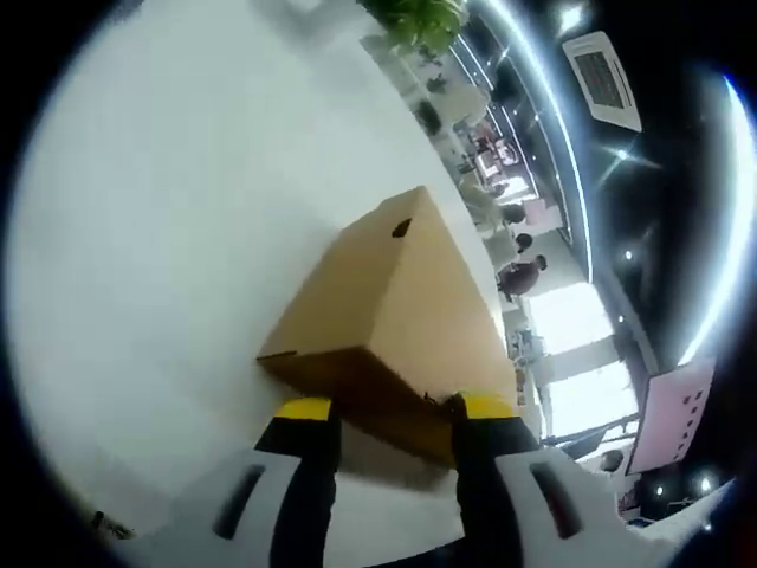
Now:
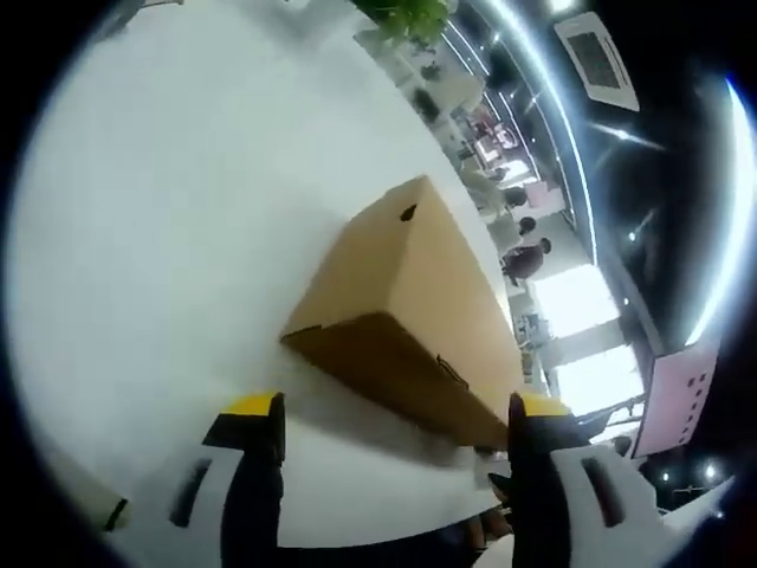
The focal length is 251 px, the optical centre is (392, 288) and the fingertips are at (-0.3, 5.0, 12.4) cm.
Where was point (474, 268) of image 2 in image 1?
[469, 283]
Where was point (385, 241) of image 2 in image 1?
[374, 259]
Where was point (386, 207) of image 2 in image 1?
[379, 220]
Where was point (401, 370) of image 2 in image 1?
[386, 402]
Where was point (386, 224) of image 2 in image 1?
[377, 239]
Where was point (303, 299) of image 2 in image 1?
[281, 321]
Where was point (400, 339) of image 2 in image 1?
[383, 374]
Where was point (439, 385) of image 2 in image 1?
[425, 416]
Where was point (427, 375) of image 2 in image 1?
[412, 407]
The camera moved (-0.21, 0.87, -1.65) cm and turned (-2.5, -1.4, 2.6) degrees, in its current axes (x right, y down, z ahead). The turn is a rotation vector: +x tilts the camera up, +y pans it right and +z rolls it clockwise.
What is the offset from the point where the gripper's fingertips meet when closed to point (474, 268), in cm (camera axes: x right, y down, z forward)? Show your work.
In image 1: (469, 283)
Lens distortion: small
With the camera's turn undone = (469, 283) rotated by (2.5, 1.4, -2.6) degrees = (475, 268)
Shift in x = 475 - 474 = 1 px, too small to triangulate
Estimated depth ~ 23.6 cm
Right of the camera ~ 8.1 cm
Down from the camera ~ -2.0 cm
From the fingertips = (right, down, depth) - fingertips = (8.1, -2.0, 23.6) - (-0.3, 5.0, 12.4) = (8.4, -7.0, 11.2) cm
Would closing now pinch that exact spot? no
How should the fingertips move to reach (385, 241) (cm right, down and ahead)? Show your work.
In image 1: (374, 259)
Lens distortion: small
With the camera's turn undone = (374, 259) rotated by (2.5, 1.4, -2.6) degrees = (379, 249)
Shift in y = 249 - 241 = 8 px, too small to triangulate
Estimated depth ~ 14.2 cm
Right of the camera = (x - centre x) * depth / focal length = (385 - 392) * 14.2 / 251 = -0.4 cm
Down from the camera = (y - centre y) * depth / focal length = (241 - 288) * 14.2 / 251 = -2.7 cm
From the fingertips = (right, down, depth) - fingertips = (-0.4, -2.7, 14.2) - (-0.3, 5.0, 12.4) = (-0.1, -7.7, 1.8) cm
Would closing now pinch that exact spot? no
